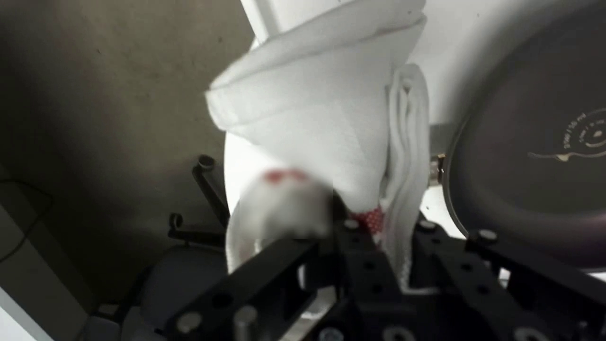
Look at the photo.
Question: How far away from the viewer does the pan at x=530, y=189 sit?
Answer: About 0.404 meters.

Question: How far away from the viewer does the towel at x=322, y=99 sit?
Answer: About 0.135 meters.

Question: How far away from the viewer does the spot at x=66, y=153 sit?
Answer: About 1.648 meters.

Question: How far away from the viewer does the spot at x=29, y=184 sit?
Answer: About 1.816 meters.

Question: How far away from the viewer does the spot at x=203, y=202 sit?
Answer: About 1.739 meters.

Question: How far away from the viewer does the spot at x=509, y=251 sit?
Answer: About 0.115 meters.

